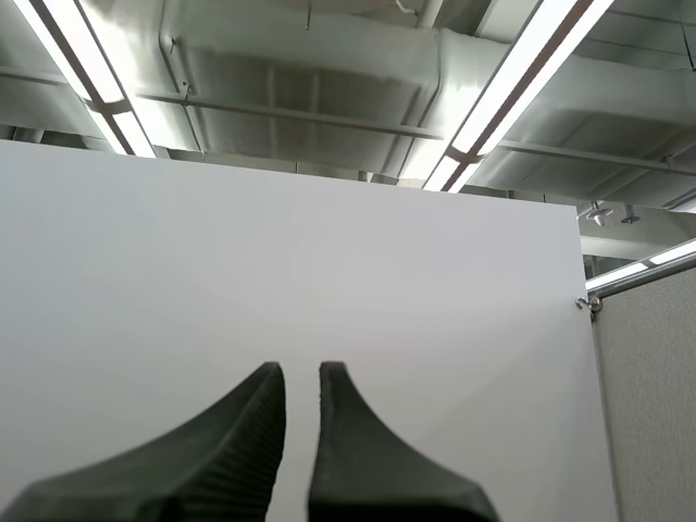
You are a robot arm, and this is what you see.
Which of the spot at (209,349) and the spot at (218,90) is at the front, depth-wise?
Answer: spot at (209,349)
In this picture, how far from the camera is the spot at (325,305) (centimeters)? Round it.
Answer: 56
From this vantage point, how far off is the spot at (407,119) (centimeters)? Round it.
Answer: 217
How far from the camera would you say the spot at (421,144) is (centimeters)? Round it.
Answer: 233
Give the depth of the spot at (561,498) relative to the camera. (Unit: centimeters) Round it.
Answer: 52
Please give distance of the spot at (5,350) from the spot at (325,305). (Unit: centimeters) Round it.
Answer: 38
Q: distance between the spot at (209,349) and the spot at (561,498) (centimeters)? Round it.
Answer: 48
Q: distance between the spot at (421,144) and the spot at (218,90) (centimeters)? Round it.
Answer: 110
